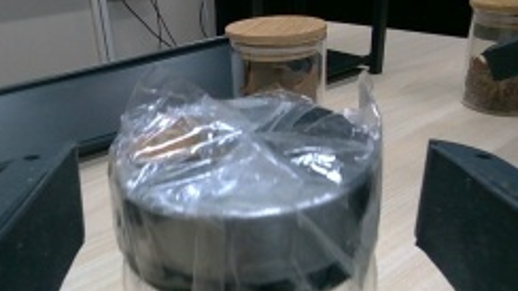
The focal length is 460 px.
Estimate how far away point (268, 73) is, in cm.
29.4
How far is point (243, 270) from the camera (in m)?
0.076
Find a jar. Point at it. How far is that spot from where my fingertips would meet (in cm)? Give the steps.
Where the fingertips would meet: at (253, 164), depth ~ 11.4 cm
Jar: at (247, 187), depth ~ 7.8 cm
Forward = object depth - fingertip depth = 7.8 - 11.4 = -3.6 cm
Right of the fingertips ~ -0.4 cm
Down from the fingertips ~ 0.2 cm
Straight-line distance = sqrt(forward**2 + right**2 + down**2) = sqrt((-3.6)**2 + (-0.4)**2 + 0.2**2) = 3.6 cm
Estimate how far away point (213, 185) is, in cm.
7.9
